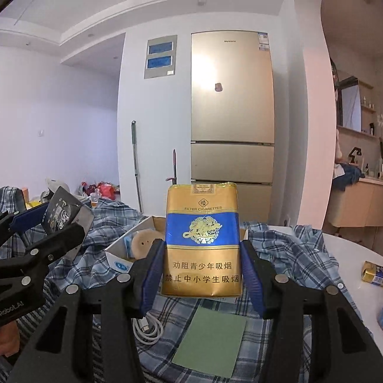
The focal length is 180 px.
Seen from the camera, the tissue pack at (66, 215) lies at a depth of 12.2 centimetres.
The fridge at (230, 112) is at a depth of 101.1 centimetres.
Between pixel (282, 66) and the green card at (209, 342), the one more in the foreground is the green card at (209, 342).
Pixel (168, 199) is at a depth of 13.9 centimetres.
